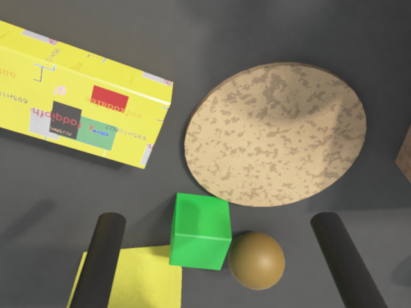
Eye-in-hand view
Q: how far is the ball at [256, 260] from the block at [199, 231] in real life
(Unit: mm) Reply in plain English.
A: The estimated distance from the ball at [256, 260] to the block at [199, 231] is 49 mm.
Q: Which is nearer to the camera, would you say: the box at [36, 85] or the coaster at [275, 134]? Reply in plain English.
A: In this photo, of the box at [36, 85] and the coaster at [275, 134], the one closer to the camera is the box.
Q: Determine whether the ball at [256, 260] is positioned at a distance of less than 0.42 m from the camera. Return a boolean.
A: True
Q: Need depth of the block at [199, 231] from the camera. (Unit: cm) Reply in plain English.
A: From the lens, the block at [199, 231] is about 19.3 cm away.
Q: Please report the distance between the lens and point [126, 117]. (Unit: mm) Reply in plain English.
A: The distance from the camera to point [126, 117] is 150 mm.
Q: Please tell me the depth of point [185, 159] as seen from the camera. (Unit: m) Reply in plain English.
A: Point [185, 159] appears at a camera distance of 0.197 m.
